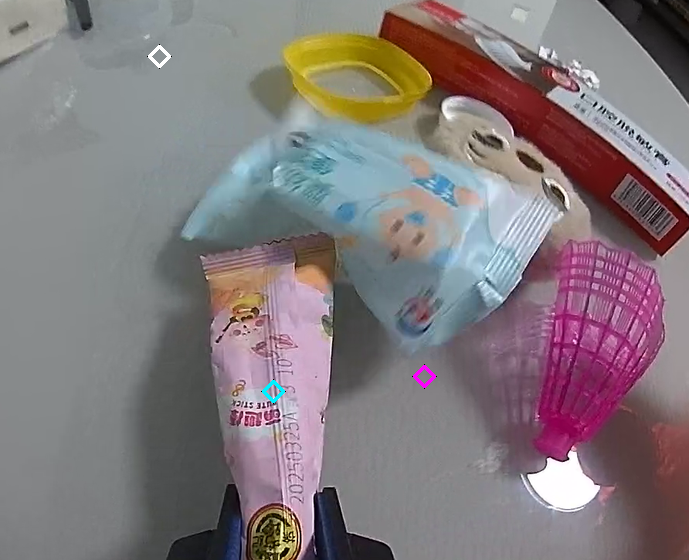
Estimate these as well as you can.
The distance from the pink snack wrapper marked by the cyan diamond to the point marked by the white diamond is 24.9 centimetres.
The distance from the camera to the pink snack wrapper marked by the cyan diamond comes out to 10.8 centimetres.
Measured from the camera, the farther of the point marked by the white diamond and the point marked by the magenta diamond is the point marked by the white diamond.
